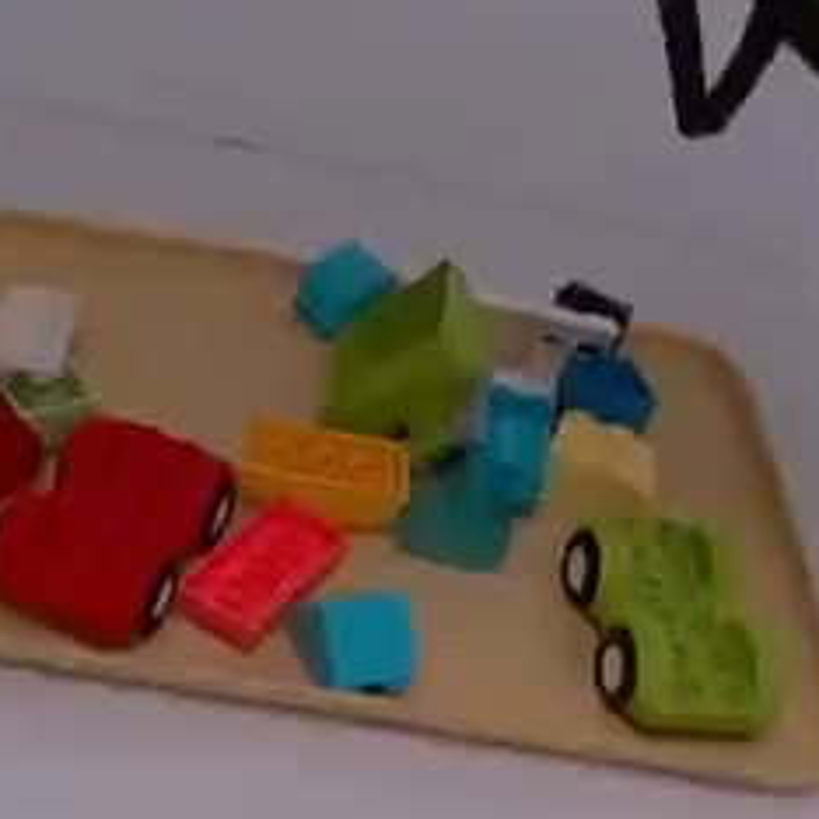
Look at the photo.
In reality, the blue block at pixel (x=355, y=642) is 0.04 meters wide.
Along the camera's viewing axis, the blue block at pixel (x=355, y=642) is 0.45 meters out.
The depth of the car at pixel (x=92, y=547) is 0.46 meters.
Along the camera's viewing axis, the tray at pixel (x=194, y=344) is 0.60 meters out.
